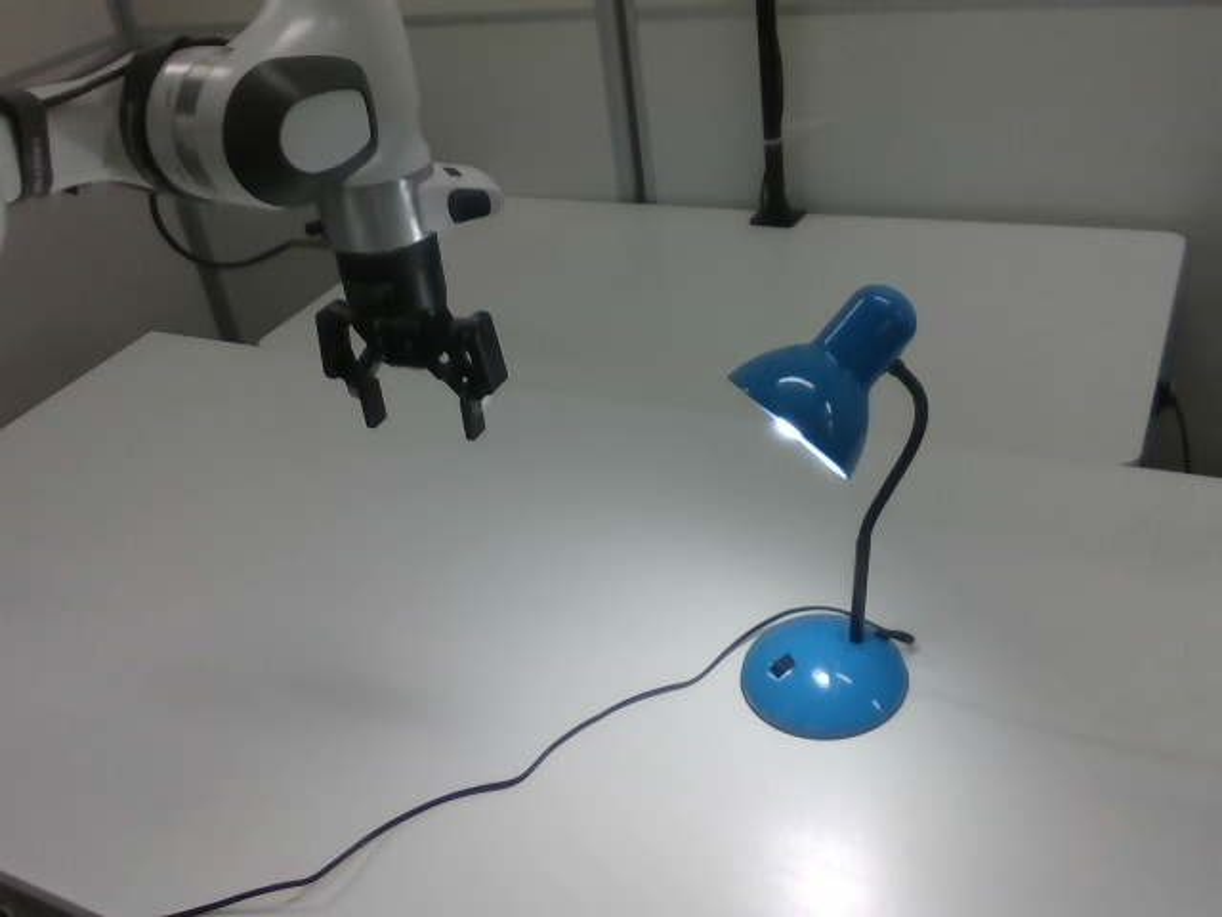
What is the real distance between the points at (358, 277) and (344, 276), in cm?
1.5
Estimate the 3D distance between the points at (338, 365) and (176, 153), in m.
0.242
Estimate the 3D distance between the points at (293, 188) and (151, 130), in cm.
9.5
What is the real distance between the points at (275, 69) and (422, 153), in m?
0.136
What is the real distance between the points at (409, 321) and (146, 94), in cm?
23.8
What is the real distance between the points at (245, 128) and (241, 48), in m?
0.059
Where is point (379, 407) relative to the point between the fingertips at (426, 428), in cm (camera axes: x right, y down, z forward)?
-4.1, -1.7, 1.1
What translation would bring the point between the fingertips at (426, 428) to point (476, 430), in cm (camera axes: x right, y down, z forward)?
4.3, 0.2, -2.9
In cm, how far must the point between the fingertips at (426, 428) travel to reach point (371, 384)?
5.6
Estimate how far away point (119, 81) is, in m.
0.725
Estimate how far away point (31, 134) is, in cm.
68.1
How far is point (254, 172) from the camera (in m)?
0.694
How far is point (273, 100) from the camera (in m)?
0.683
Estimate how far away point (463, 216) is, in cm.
83.0
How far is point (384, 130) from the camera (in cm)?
77.2
